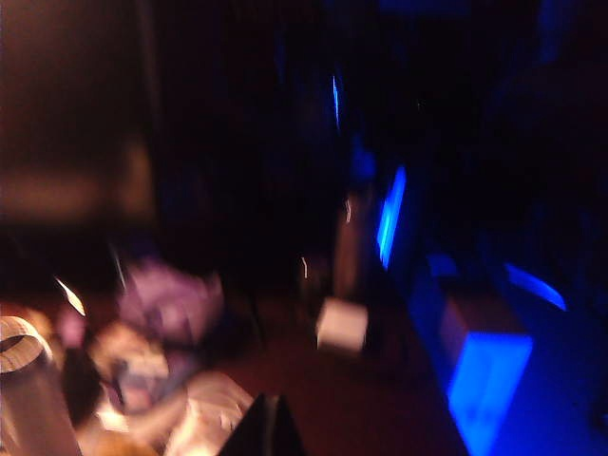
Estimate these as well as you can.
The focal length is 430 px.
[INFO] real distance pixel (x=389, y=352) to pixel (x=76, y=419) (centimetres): 47.1
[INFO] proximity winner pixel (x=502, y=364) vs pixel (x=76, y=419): pixel (x=76, y=419)
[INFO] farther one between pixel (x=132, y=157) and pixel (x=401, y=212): pixel (x=401, y=212)
